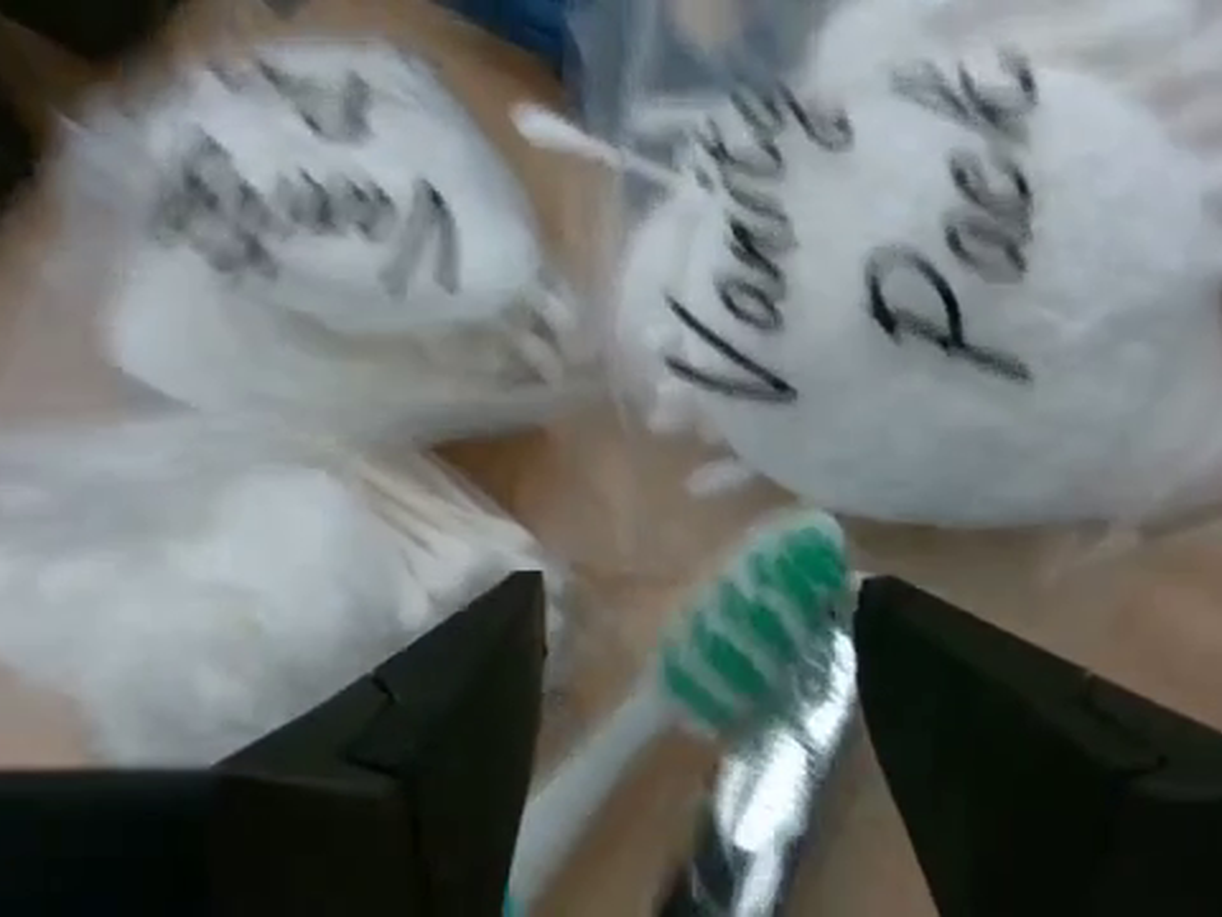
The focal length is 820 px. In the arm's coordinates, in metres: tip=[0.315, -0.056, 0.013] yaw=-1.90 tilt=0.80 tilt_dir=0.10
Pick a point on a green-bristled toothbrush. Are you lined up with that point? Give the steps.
Green-bristled toothbrush: pixel (759, 625)
Spot straight below the gripper: (712, 610)
Error right in the image ≈ 0.006 m
Error up in the image ≈ -0.003 m
Image right, in the arm's axes = (cos(yaw), sin(yaw)) = (cos(-1.90), sin(-1.90)) = (-0.323, -0.946)
Image up, in the arm's axes = (-sin(yaw), cos(yaw)) = (0.946, -0.323)
Move = error right × image right + error up × image up = 0.006 × (-0.323, -0.946) + (-0.003) × (0.946, -0.323) = (-0.005, -0.005) m
Target = tip + move = (0.315, -0.056) + (-0.005, -0.005) = (0.310, -0.061) m
Length of the move = √((-0.005)² + (-0.005)²) = 0.007 m
Lined up (within 0.02 m)? 0.007 < 0.02, so yes
